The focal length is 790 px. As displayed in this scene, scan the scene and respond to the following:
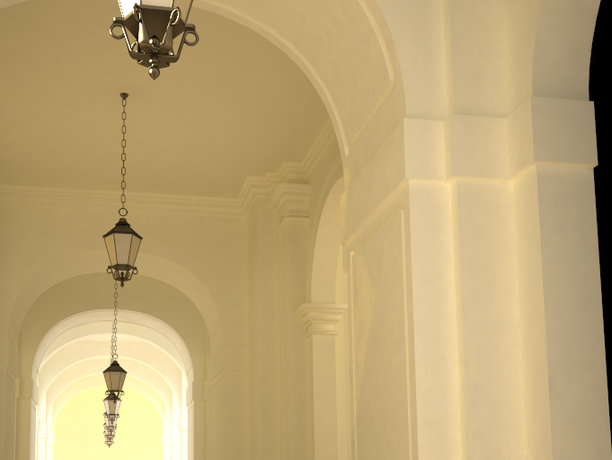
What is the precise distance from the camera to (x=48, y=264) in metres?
13.2

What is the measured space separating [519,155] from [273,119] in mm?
6313

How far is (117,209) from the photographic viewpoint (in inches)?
542

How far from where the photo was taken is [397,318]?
5.53 meters

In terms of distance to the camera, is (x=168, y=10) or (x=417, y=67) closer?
(x=168, y=10)

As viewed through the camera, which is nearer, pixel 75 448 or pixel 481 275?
pixel 481 275

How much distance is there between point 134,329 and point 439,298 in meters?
18.6

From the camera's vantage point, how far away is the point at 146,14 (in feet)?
11.9

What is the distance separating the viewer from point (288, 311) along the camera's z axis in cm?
1221

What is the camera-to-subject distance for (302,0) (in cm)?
660

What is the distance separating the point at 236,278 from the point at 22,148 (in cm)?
415

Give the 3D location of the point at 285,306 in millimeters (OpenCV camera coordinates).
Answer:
(-320, 1190, 12470)

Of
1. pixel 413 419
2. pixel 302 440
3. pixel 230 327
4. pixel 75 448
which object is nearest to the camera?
pixel 413 419

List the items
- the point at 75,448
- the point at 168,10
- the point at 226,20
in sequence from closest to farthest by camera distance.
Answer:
the point at 168,10
the point at 226,20
the point at 75,448

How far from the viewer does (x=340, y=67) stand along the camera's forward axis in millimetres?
6719

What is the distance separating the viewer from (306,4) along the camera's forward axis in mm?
6600

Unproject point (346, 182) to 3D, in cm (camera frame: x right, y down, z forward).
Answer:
(34, -39, 696)

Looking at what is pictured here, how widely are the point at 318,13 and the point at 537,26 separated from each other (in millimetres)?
1766

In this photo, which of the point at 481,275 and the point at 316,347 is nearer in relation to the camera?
the point at 481,275

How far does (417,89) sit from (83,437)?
35314mm

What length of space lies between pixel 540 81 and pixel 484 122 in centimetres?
41

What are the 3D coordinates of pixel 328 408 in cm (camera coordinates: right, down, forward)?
(35, 259, 1143)

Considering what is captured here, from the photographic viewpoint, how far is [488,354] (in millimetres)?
5198
